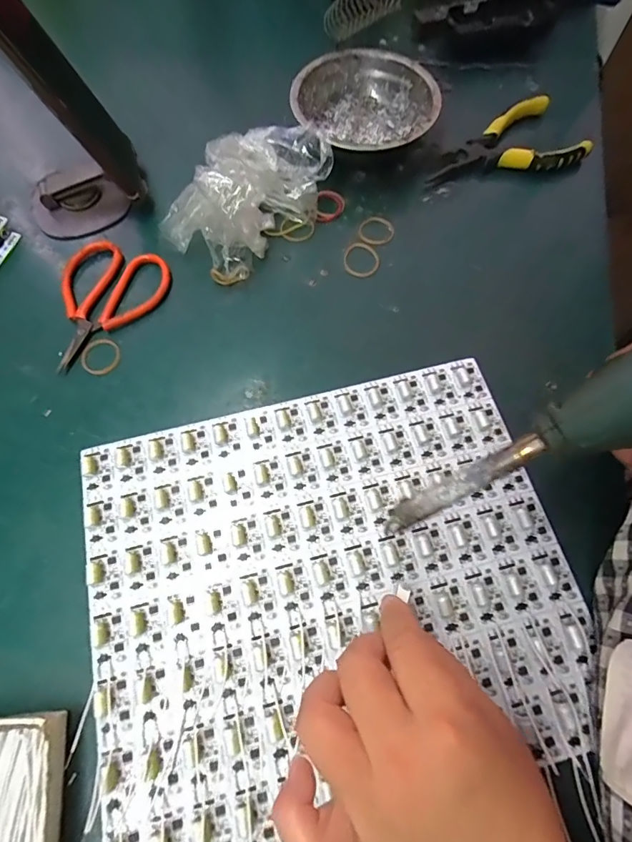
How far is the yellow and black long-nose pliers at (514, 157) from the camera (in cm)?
38.8
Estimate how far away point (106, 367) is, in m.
0.320
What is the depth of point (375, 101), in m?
0.366
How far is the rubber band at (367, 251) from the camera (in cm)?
35.6
